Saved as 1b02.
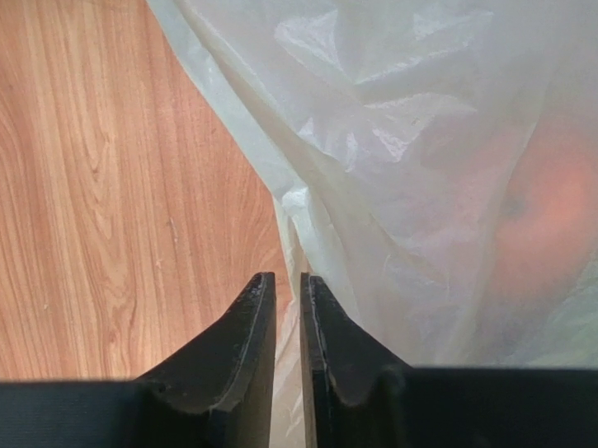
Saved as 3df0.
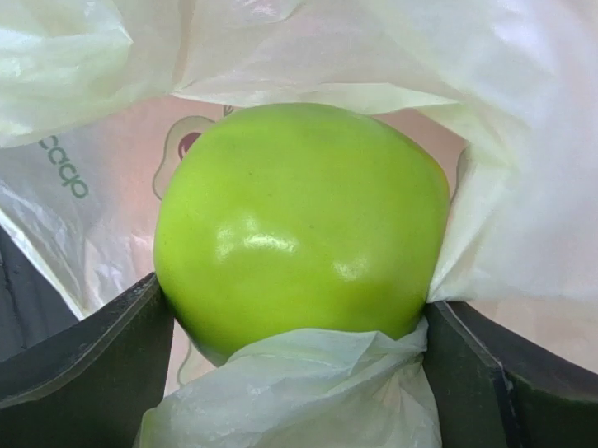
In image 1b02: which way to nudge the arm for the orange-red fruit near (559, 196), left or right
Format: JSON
{"value": "right"}
